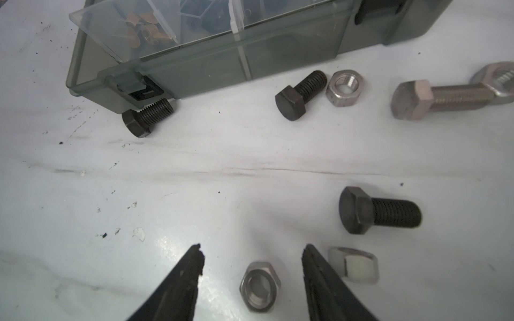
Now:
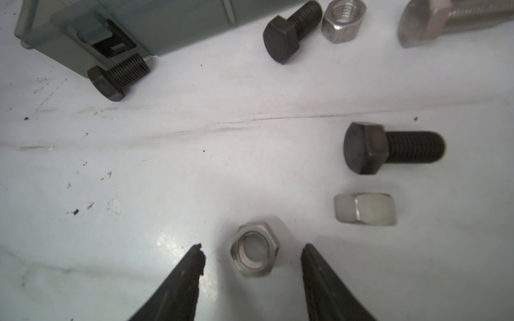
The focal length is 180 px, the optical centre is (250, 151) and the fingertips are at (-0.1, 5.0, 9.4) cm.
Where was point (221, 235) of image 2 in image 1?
[231, 270]
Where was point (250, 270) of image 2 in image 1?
[256, 306]
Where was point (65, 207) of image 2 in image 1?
[95, 229]
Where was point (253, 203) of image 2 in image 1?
[260, 244]
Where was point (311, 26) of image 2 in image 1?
[317, 91]
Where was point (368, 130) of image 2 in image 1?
[358, 201]
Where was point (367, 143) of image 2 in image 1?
[356, 212]
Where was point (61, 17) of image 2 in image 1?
[106, 73]
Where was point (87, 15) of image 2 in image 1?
[127, 73]
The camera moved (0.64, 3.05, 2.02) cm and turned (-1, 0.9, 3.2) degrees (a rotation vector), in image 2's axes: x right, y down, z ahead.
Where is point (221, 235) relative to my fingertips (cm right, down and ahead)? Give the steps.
Match in image 1: (231, 270)
Lens distortion: small, but non-square pixels can throw off triangulation
Estimated depth ≈ 11.0 cm
Right of the camera ≈ -1.8 cm
Down from the camera ≈ 4.8 cm
Offset = (right, down, depth) − fingertips = (-1.8, 4.8, 11.0) − (-0.1, 5.0, 9.4) = (-1.7, -0.2, 1.6) cm
Is that point where the fingertips would close? no
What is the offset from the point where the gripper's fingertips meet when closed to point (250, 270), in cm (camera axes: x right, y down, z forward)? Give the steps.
Match in image 1: (256, 306)
Lens distortion: small, but non-square pixels can throw off triangulation
Estimated depth ≈ 9.2 cm
Right of the camera ≈ 0.0 cm
Down from the camera ≈ 5.7 cm
Offset = (right, down, depth) − fingertips = (0.0, 5.7, 9.2) − (-0.1, 5.0, 9.4) = (0.1, 0.7, -0.2) cm
Is that point where the fingertips would close? yes
